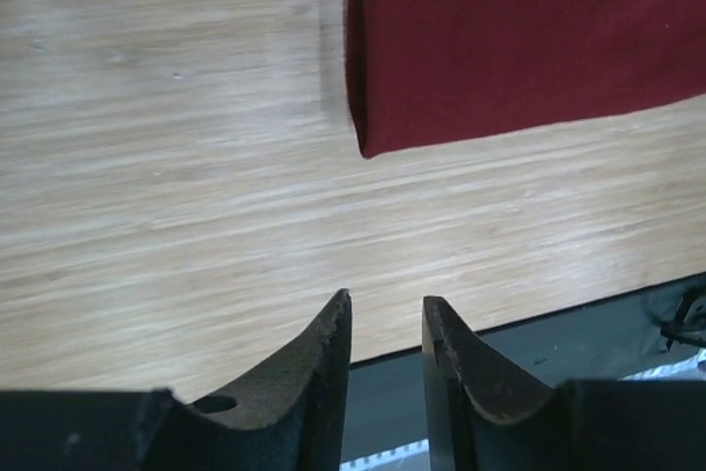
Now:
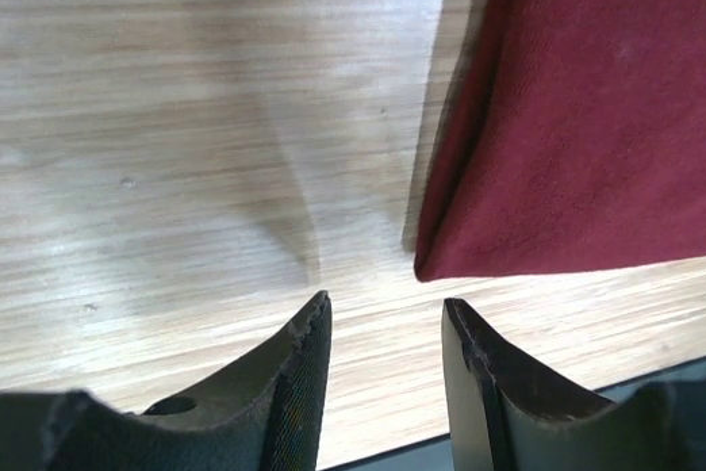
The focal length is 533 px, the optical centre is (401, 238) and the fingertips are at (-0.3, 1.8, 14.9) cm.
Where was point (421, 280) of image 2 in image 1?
[369, 158]
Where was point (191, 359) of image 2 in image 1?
[222, 225]
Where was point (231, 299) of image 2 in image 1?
[245, 172]
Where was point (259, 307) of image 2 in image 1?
[264, 181]
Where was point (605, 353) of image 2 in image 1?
[559, 264]
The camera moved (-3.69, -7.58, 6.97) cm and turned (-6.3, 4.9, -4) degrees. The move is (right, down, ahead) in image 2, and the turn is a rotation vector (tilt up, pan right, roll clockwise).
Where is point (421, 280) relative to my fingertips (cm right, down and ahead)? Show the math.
Match in image 1: (369, 158)
Lens distortion: small
Corrected for the turn = (369, 158) rotated by (6.3, -4.9, 4) degrees = (330, 92)
Shift in y = 92 − 280 = -188 px
Pixels from centre = 92 − 238 = -146 px
Depth = (focal length × move down − pixels from centre × move ahead) / shift = (533 × (-7.58) − (-146) × 6.97) / (-188) = (-4040.14 − (-1017.62)) / (-188) = -3022.52 / (-188) = 16.1 cm
Right of the camera = (x − centre x) × depth / focal length = (421 − 401) × 16.1 / 533 = 0.6 cm
Down from the camera = (y − centre y) × depth / focal length = (280 − 238) × 16.1 / 533 = 1.3 cm
Offset = (right, down, depth) − fingertips = (0.6, 1.3, 16.1) − (-0.3, 1.8, 14.9) = (0.9, -0.5, 1.2) cm
Between the fingers? maybe
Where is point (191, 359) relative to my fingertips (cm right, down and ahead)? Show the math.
Match in image 1: (222, 225)
Lens distortion: small
Corrected for the turn = (222, 225) rotated by (6.3, -4.9, 4) degrees = (171, 150)
Shift in y = 150 − 359 = -209 px
Pixels from centre = 150 − 238 = -88 px
Depth = (focal length × move down − pixels from centre × move ahead) / shift = (533 × (-7.58) − (-88) × 6.97) / (-209) = (-4040.14 − (-613.36)) / (-209) = -3426.78 / (-209) = 16.4 cm
Right of the camera = (x − centre x) × depth / focal length = (191 − 401) × 16.4 / 533 = -6.5 cm
Down from the camera = (y − centre y) × depth / focal length = (359 − 238) × 16.4 / 533 = 3.7 cm
Offset = (right, down, depth) − fingertips = (-6.5, 3.7, 16.4) − (-0.3, 1.8, 14.9) = (-6.2, 1.9, 1.5) cm
Between the fingers? no
